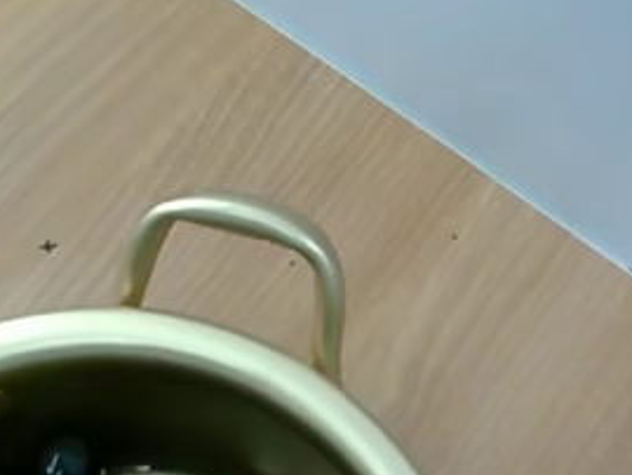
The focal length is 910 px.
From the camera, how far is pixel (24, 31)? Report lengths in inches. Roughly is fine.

about 13 in

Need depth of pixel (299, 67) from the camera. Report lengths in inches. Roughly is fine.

about 13 in

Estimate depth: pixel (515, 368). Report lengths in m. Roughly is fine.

about 0.29 m

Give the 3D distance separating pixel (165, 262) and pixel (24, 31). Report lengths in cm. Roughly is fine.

about 11 cm

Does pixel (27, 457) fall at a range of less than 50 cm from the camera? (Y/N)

Y

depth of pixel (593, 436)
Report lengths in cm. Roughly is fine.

about 28 cm

